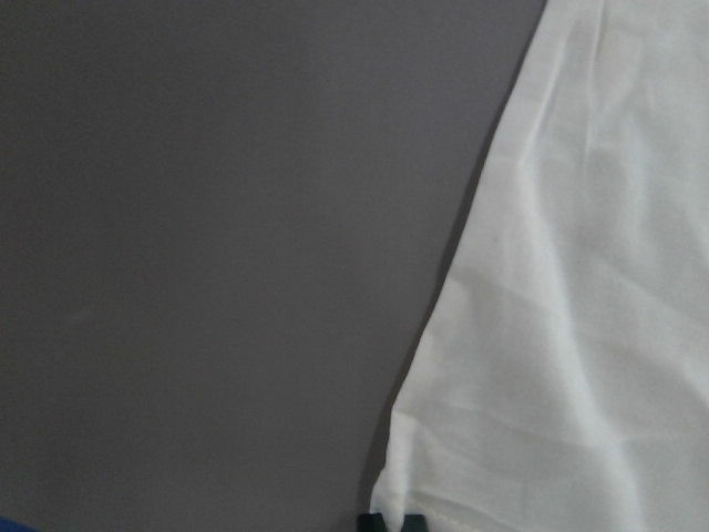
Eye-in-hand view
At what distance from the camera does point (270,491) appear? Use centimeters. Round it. 16 cm.
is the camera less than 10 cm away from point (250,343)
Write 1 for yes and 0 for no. 0
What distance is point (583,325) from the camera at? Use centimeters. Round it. 15 cm.
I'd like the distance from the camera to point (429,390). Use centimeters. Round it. 15 cm.
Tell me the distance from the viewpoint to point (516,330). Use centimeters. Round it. 15 cm.
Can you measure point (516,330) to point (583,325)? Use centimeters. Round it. 2 cm.
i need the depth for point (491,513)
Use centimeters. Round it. 15 cm.
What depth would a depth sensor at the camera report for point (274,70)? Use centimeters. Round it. 15 cm.
